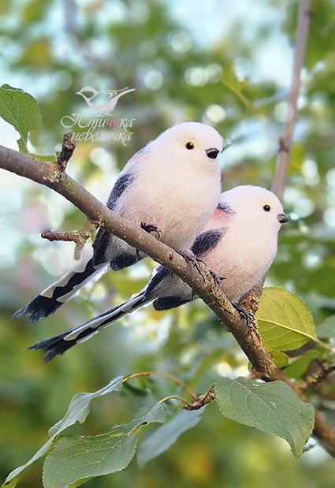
How far is it from the green leaf located at <69, 419> over to the white felted bird located at <220, 251>? 109 millimetres
what depth is the green leaf located at <69, 419> at 331 millimetres
Could you estimate how far the surface at <24, 100> is from the camera? 289 millimetres
If I'm looking through this camera, how far away is the white felted bird located at <220, 251>? 362 millimetres
